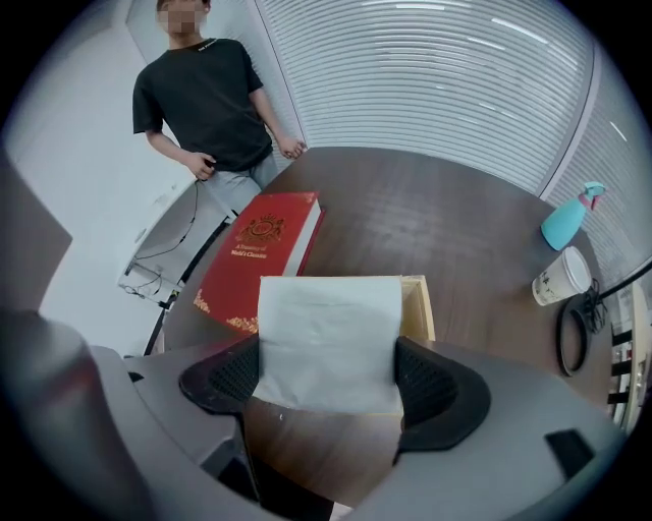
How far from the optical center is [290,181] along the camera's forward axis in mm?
450

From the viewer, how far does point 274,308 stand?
8.0 centimetres

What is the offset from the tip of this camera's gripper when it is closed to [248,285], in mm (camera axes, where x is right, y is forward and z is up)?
(-114, 112, 16)

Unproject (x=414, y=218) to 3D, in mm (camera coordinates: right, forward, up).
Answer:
(173, 277, 86)

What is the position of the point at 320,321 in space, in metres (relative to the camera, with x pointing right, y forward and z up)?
(-0.004, 0.076, -0.031)

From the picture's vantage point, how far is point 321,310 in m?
0.08

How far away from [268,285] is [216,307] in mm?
200

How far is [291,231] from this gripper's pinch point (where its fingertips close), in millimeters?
190

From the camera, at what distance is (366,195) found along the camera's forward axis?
33.9 centimetres

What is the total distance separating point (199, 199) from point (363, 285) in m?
1.70

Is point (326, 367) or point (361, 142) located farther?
point (361, 142)

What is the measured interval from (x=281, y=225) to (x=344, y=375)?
0.830 feet

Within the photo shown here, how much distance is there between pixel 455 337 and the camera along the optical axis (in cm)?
16.4

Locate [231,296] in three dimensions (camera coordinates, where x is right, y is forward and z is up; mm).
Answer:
(-149, 214, -55)

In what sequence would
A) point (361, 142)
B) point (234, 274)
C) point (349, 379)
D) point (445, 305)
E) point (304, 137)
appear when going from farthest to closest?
point (304, 137) → point (361, 142) → point (234, 274) → point (445, 305) → point (349, 379)

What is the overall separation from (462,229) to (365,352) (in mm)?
315

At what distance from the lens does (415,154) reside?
1.323 ft

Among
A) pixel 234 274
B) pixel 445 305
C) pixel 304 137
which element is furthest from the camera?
pixel 304 137

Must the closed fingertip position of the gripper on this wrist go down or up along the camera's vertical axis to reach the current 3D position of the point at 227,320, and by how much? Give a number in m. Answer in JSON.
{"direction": "down", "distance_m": 0.033}

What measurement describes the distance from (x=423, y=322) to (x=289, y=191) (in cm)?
43.9

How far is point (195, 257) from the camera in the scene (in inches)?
55.42

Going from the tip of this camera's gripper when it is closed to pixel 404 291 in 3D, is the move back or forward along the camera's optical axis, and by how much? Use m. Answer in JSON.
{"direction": "forward", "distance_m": 0.040}

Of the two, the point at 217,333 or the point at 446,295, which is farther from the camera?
the point at 217,333

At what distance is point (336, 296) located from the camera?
0.256 feet

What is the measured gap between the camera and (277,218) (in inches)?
11.10

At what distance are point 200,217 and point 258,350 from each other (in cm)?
172.1
